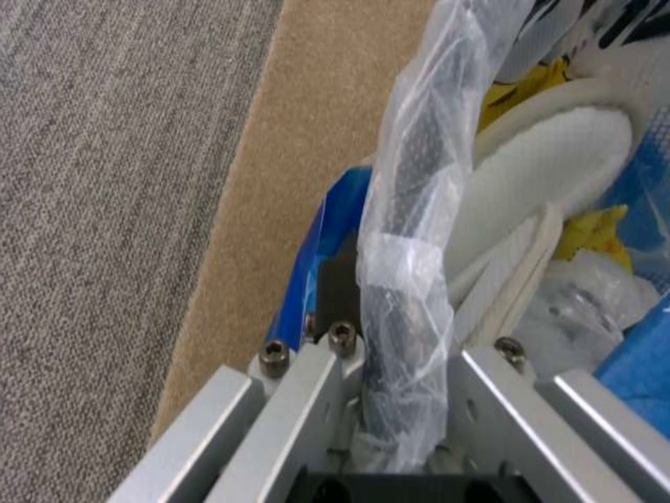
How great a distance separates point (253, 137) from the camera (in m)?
0.398

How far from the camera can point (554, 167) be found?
0.150m

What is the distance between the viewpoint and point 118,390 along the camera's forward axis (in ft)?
1.036

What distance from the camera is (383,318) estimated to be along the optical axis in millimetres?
99

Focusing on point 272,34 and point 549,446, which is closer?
point 549,446

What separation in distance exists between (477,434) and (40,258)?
15.76 inches

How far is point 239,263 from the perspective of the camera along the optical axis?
14.36 inches

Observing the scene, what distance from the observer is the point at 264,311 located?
35.9 cm

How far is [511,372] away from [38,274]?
0.403m

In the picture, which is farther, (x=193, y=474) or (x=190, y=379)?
(x=190, y=379)

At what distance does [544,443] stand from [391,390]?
0.136 feet

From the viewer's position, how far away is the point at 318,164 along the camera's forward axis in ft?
1.331

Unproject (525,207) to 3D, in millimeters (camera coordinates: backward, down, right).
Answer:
(-151, -16, 86)

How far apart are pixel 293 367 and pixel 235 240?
301mm

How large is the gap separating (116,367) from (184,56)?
0.273 metres

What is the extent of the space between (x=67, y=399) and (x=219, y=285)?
0.495 feet

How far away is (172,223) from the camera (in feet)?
1.186

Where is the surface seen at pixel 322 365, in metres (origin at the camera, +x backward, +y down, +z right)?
(-0.086, 0.021, -0.003)

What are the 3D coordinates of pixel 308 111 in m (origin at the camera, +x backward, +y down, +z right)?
(-0.421, -0.133, -0.030)

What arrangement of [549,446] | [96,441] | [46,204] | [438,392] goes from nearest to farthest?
[549,446] → [438,392] → [96,441] → [46,204]

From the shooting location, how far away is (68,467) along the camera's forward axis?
0.293m

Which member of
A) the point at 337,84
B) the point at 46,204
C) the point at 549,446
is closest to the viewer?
the point at 549,446

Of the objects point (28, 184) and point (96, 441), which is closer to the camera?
point (96, 441)
